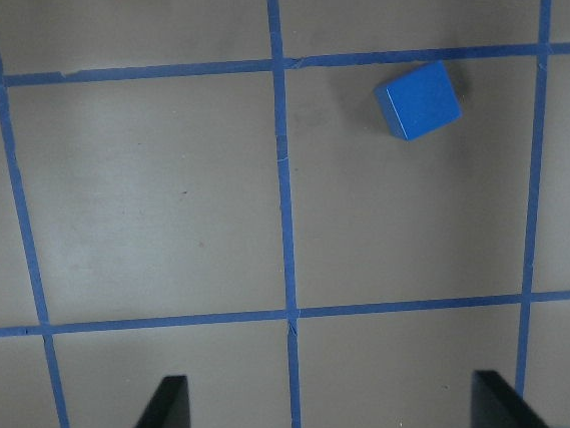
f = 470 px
### If I'm looking through this camera, how far away is the spot at (507, 275), in inches? No need to be exact. Leave out the unit.
18

### Find the distance between the spot at (564, 387) and the spot at (427, 42). [inches] No need to be exact. Leave out the unit.
15

### does the camera sit more than 10 inches from the spot at (1, 341)
Return a boolean.
true

### What margin of depth does the spot at (235, 425) have over the spot at (427, 42), in inches? No need to be exact. Leave out the unit.
4

### I'd like to know the distance between the spot at (507, 275) and the spot at (235, 425). [inches] No need to be exact. Leave out the unit.
13

### If I drew a straight line from the spot at (1, 341) to the spot at (245, 324), how long would it be, in inches? No need to be exact. Leave out the unit.
10

